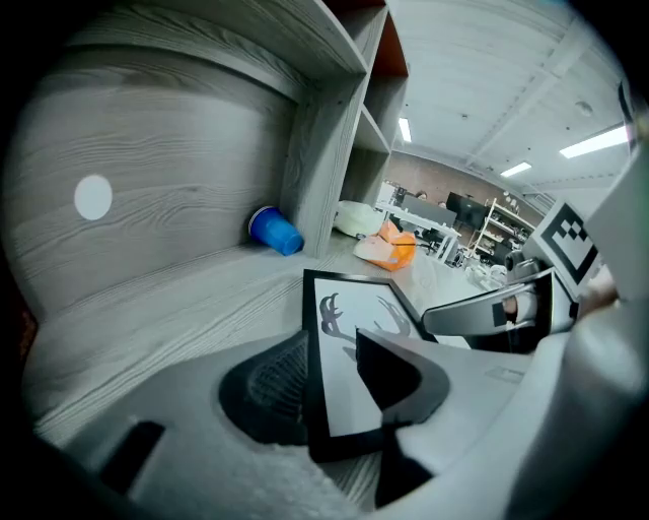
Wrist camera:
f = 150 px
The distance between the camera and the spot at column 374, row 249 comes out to thirty-one centimetres.
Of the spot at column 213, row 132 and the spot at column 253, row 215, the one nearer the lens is the spot at column 213, row 132.
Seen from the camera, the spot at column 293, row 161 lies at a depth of twenty-six centimetres.
